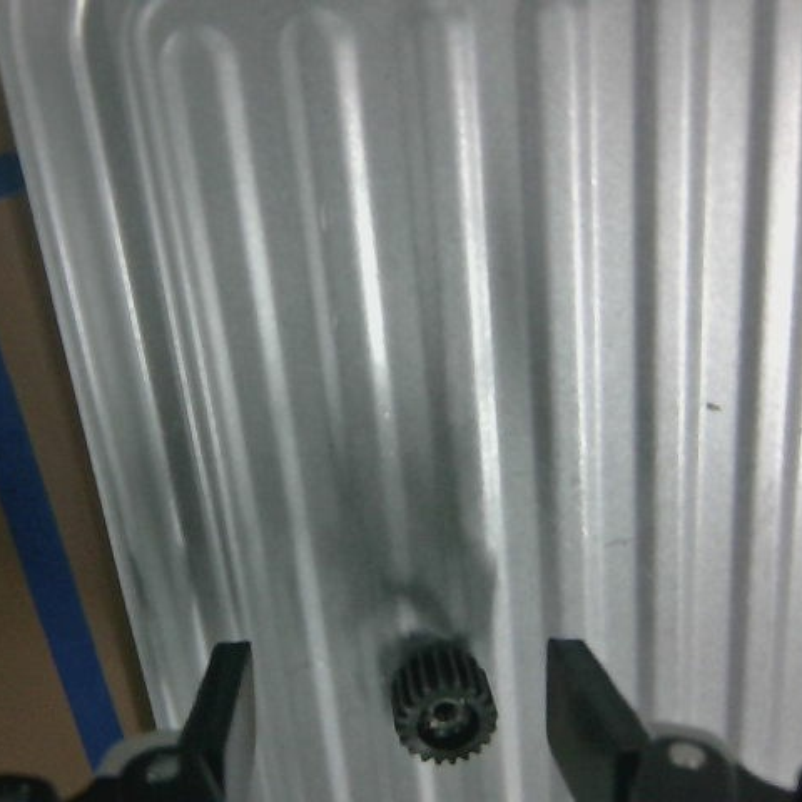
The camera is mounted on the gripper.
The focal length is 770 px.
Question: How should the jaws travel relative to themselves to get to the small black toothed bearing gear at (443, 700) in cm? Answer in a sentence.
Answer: To bring the fingertips to the small black toothed bearing gear at (443, 700), the gripper must move 0.9 cm to the right, 0.4 cm down and 0.1 cm forward.

